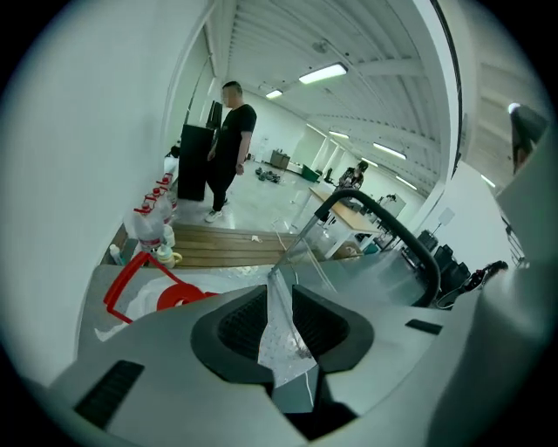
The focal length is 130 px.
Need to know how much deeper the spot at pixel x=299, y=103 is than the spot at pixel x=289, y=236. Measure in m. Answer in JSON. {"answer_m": 1.90}
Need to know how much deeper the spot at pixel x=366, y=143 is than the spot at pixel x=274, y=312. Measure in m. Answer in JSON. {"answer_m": 3.93}
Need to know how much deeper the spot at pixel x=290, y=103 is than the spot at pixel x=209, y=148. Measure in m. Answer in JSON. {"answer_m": 2.70}
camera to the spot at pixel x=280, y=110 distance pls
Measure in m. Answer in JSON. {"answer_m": 4.70}
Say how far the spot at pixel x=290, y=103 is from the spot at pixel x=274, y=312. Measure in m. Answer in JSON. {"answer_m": 6.43}
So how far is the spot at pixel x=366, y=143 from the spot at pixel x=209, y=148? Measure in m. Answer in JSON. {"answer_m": 6.17}
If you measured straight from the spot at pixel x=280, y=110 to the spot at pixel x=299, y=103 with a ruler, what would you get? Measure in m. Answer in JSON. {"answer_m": 1.19}
